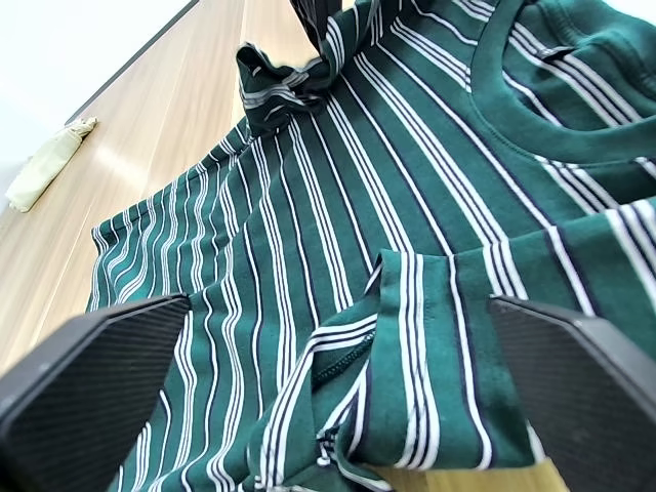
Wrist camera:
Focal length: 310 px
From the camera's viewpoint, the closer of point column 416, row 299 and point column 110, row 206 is point column 416, row 299.
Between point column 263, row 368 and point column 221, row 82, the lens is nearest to point column 263, row 368.
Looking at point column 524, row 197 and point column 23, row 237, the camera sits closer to point column 524, row 197.
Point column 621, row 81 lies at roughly 13 centimeters from the camera.
